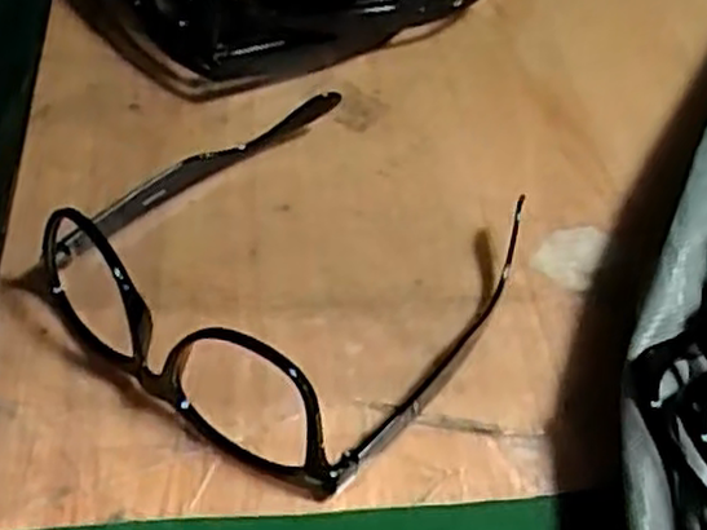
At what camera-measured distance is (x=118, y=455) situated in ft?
1.04

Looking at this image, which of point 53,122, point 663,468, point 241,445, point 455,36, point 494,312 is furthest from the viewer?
point 455,36

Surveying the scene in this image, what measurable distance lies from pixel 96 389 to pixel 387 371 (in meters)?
0.10

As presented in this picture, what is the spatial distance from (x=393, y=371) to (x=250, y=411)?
2.15 inches

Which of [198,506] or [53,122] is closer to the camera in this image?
[198,506]

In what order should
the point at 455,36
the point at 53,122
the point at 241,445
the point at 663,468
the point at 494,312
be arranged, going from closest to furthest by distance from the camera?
the point at 663,468 → the point at 241,445 → the point at 494,312 → the point at 53,122 → the point at 455,36

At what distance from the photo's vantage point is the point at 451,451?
12.65 inches

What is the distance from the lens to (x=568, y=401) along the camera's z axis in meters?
0.33

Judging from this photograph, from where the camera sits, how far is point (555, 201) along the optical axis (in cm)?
40.9

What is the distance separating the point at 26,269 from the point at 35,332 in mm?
30

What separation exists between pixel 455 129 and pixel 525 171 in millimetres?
41

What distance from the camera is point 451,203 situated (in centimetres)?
40.3

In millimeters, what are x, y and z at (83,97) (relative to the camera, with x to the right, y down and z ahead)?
(-128, -80, 445)

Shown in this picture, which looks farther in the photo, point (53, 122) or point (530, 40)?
point (530, 40)

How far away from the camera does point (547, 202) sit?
407 mm

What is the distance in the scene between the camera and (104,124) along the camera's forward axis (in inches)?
17.10

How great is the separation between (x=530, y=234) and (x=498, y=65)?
12.8cm

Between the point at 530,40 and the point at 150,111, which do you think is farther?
the point at 530,40

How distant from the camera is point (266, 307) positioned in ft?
1.18

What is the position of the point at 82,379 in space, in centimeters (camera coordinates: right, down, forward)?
(-9.7, 4.1, 33.6)

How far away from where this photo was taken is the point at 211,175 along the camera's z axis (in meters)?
0.41

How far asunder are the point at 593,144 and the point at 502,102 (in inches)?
1.97

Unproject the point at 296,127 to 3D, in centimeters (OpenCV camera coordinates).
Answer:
(-2.6, -6.4, 42.8)
